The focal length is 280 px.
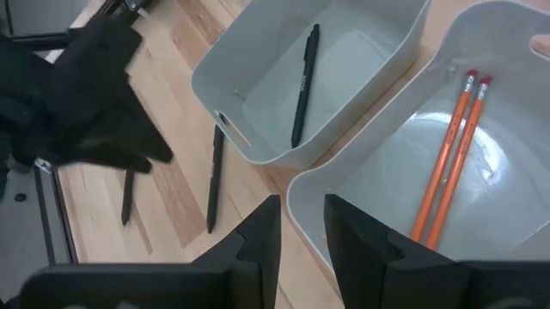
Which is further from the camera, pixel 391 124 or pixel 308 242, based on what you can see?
pixel 308 242

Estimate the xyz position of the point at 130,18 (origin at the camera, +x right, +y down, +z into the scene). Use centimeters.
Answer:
(-25.7, -24.4, 48.9)

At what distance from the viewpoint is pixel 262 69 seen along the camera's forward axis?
325mm

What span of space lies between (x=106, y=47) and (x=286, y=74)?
0.203 metres

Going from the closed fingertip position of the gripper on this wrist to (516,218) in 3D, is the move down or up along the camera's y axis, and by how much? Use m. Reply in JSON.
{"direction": "down", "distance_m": 0.028}

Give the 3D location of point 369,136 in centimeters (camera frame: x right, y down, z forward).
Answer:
(7.7, -1.6, 22.9)

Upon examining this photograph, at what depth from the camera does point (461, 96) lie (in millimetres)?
231

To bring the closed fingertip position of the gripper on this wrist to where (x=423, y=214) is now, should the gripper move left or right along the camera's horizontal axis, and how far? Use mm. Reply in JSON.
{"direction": "right", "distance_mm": 109}

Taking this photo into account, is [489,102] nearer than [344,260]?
No

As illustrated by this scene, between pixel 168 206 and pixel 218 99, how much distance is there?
0.536ft

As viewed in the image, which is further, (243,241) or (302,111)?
(302,111)

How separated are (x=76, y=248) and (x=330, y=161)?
43.7 cm

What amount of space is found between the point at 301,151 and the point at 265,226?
0.162m

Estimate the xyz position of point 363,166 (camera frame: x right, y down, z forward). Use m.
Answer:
(0.082, 0.010, 0.261)

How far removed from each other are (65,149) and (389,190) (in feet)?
0.890

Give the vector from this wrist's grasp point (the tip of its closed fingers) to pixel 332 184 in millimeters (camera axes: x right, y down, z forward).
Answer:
(41, 7, 143)

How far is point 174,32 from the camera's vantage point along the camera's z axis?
440 millimetres

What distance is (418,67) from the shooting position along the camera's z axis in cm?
26.0

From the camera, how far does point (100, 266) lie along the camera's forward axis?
1.41 inches

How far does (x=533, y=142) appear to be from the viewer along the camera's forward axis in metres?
0.209

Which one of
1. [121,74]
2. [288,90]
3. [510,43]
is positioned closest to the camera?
[121,74]

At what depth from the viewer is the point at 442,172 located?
226 mm

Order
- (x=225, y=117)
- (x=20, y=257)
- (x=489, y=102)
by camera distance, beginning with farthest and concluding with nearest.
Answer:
(x=20, y=257) > (x=225, y=117) > (x=489, y=102)

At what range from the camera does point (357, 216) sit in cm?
8.4

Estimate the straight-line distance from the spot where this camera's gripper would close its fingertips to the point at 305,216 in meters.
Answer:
0.112

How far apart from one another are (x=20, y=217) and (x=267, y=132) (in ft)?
8.998

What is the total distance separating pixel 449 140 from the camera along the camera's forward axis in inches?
9.01
